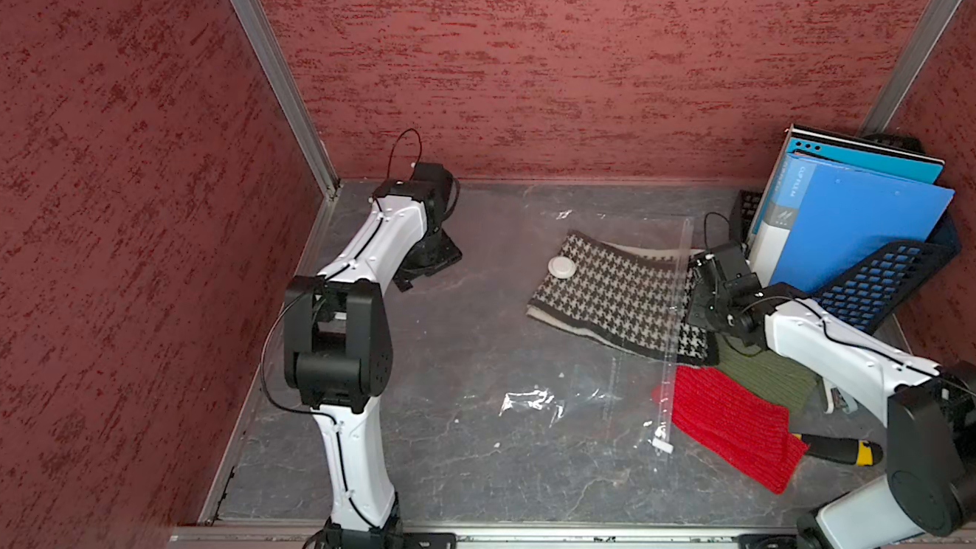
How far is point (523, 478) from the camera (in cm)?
83.1
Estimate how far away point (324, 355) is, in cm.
54.7
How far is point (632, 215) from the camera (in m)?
1.165
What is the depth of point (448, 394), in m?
0.904
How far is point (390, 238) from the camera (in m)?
0.625
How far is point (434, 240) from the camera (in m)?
0.805
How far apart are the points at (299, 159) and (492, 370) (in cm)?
63.3
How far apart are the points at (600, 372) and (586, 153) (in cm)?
49.1
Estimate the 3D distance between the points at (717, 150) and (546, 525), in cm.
81.9
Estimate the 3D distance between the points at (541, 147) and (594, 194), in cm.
16.1
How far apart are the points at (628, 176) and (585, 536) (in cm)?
75.3
